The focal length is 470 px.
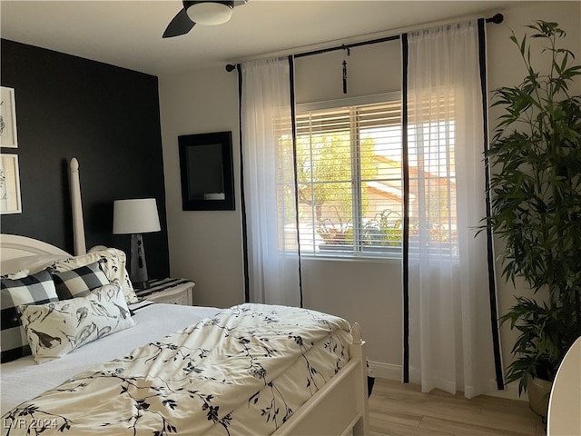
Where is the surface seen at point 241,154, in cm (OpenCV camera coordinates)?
(-41, -52, 395)

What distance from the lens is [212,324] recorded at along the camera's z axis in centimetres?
235

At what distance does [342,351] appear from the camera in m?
2.40

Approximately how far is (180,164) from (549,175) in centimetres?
297

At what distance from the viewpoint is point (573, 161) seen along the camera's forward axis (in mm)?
2609

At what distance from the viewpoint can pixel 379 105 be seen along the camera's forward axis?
11.5ft

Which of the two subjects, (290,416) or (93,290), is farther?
(93,290)

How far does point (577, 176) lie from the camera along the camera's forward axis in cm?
290

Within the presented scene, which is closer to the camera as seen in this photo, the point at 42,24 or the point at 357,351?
the point at 357,351

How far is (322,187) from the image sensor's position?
375cm

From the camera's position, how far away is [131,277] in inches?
149

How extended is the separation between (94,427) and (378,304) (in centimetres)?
251

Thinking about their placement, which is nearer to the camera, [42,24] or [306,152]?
[42,24]

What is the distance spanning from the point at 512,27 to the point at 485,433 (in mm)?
2497

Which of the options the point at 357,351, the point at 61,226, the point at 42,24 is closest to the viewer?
the point at 357,351

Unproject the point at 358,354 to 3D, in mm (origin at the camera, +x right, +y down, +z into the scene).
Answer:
(349, 705, 2451)

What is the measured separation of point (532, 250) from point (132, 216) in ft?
9.11

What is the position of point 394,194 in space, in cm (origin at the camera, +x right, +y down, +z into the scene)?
(77, -17, 350)

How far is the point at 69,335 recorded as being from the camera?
7.33 feet

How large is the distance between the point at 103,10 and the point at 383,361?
3.03 m

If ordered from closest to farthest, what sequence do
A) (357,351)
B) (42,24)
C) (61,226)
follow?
(357,351) → (42,24) → (61,226)

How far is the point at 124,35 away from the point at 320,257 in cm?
214

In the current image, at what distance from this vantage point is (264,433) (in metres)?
1.71
